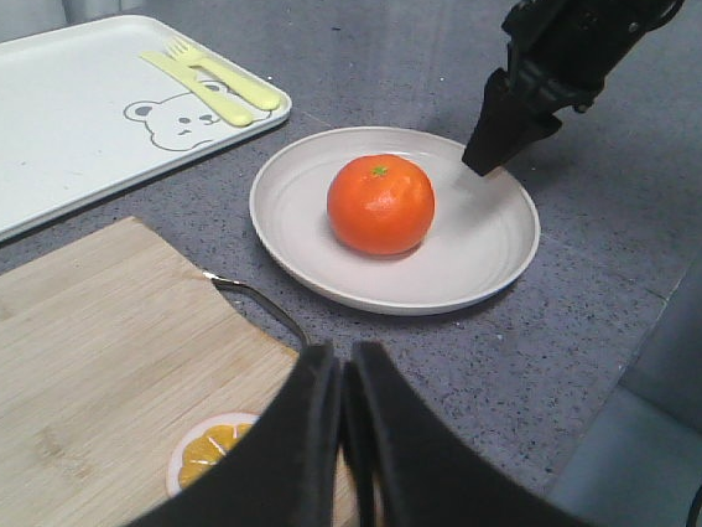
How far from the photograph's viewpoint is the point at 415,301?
38.2cm

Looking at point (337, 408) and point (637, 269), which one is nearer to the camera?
point (337, 408)

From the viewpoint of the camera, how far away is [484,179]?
0.46 metres

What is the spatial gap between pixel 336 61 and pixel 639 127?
0.31 m

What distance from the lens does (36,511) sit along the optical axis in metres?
0.26

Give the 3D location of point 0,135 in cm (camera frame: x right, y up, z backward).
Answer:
(-27.8, 10.1, -47.8)

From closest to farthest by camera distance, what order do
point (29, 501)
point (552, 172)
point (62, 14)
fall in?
point (29, 501)
point (552, 172)
point (62, 14)

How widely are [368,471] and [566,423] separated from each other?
10.50 inches

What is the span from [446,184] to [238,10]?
402 millimetres

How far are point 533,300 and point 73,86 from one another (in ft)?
1.44

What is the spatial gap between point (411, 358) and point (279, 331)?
0.08m

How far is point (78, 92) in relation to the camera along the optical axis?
539 millimetres

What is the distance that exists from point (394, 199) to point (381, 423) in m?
0.30

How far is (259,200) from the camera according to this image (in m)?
0.42

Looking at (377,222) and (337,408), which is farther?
(377,222)

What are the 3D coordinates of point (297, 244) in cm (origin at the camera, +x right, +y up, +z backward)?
(-3.7, 1.3, -41.5)

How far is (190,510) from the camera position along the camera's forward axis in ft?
0.22

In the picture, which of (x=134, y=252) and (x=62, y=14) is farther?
(x=62, y=14)

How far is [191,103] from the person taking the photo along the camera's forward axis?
53.9 centimetres

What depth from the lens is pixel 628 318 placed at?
392 millimetres

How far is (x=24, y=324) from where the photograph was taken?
1.078 feet

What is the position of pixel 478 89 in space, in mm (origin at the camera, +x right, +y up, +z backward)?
(129, 176, -614)

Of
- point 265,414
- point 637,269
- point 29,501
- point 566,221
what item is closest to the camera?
point 265,414
